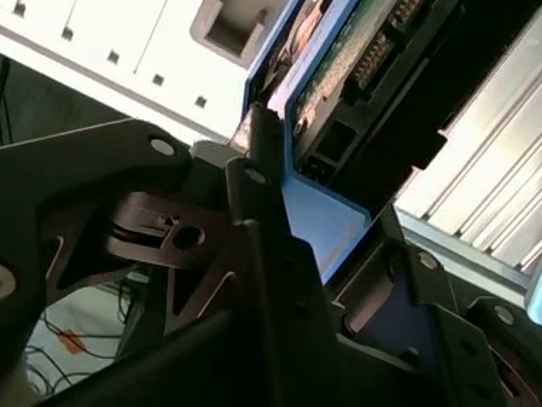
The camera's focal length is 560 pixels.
* **nearest pick (the spot at column 127, row 10, the spot at column 342, row 140):** the spot at column 342, row 140
* **nearer of the spot at column 182, row 12 and the spot at column 330, row 323:** the spot at column 330, row 323
* **the spot at column 268, row 295 depth:** 8.3 centimetres
* **the spot at column 443, row 174 / the spot at column 330, row 323 distance:** 45.7 centimetres
* **depth order the spot at column 280, row 131 vs the spot at column 443, row 174 - farther:** the spot at column 443, row 174
